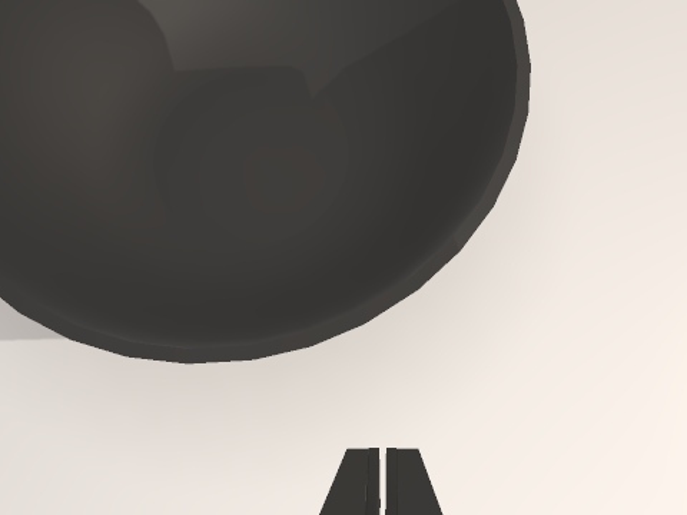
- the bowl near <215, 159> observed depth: 21.3 cm
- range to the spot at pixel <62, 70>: 20.7 cm
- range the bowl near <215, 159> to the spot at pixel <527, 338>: 9.7 cm
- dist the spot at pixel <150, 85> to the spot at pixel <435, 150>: 8.5 cm
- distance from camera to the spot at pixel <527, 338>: 19.7 cm
